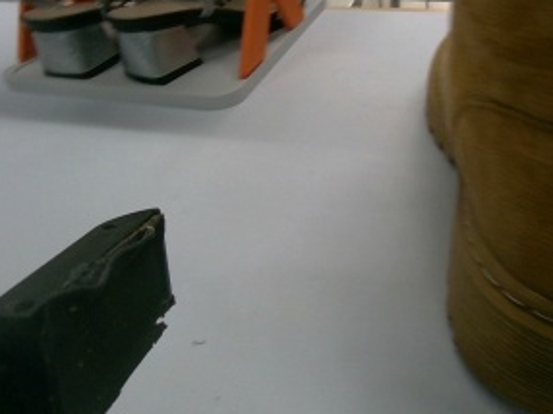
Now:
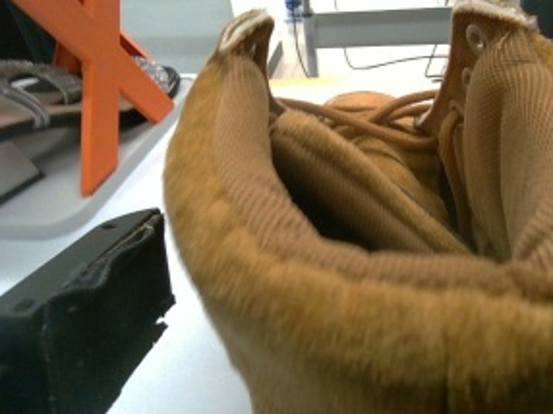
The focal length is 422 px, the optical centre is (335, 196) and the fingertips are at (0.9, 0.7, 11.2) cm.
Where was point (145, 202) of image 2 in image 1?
[290, 90]
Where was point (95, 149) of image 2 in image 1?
[251, 41]
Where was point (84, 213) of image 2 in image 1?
[240, 93]
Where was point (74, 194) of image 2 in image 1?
[230, 77]
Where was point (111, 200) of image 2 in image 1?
[258, 87]
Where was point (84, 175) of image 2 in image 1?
[243, 60]
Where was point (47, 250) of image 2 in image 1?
[212, 119]
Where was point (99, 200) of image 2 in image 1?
[250, 85]
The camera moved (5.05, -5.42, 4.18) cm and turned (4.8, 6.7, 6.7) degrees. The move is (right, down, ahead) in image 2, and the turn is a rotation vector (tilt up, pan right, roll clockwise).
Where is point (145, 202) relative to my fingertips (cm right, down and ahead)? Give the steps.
Match in image 1: (290, 90)
Lens distortion: small
Without the rotation = (290, 90) rotated by (-4.8, -6.7, -6.7) degrees = (230, 134)
Shift in x = 230 - 145 = 85 px
Pixels from centre = 230 - 335 = -105 px
Depth = (focal length · move right - pixels from centre · move ahead) / shift = (422 · 5.05 - (-105) · 4.18) / 85 = (2131.1 - (-438.9)) / 85 = 2570 / 85 = 30.2 cm
Right of the camera = (x - centre x) · depth / focal length = (145 - 335) · 30.2 / 422 = -13.6 cm
Down from the camera = (y - centre y) · depth / focal length = (202 - 196) · 30.2 / 422 = 0.4 cm
From the fingertips = (right, down, depth) - fingertips = (-13.6, 0.4, 30.2) - (0.9, 0.7, 11.2) = (-14.5, -0.3, 19.0) cm
Between the fingers? no
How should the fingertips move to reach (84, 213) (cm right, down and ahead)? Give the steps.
Match in image 1: (240, 93)
Lens distortion: small
Without the rotation = (240, 93) rotated by (-4.8, -6.7, -6.7) degrees = (179, 142)
Shift in x = 179 - 84 = 95 px
Pixels from centre = 179 - 335 = -156 px
Depth = (focal length · move right - pixels from centre · move ahead) / shift = (422 · 5.05 - (-156) · 4.18) / 95 = (2131.1 - (-652.08)) / 95 = 2783.18 / 95 = 29.3 cm
Right of the camera ≈ -17.6 cm
Down from the camera ≈ 1.2 cm
From the fingertips = (right, down, depth) - fingertips = (-17.6, 1.2, 29.3) - (0.9, 0.7, 11.2) = (-18.5, 0.5, 18.1) cm
Between the fingers? no
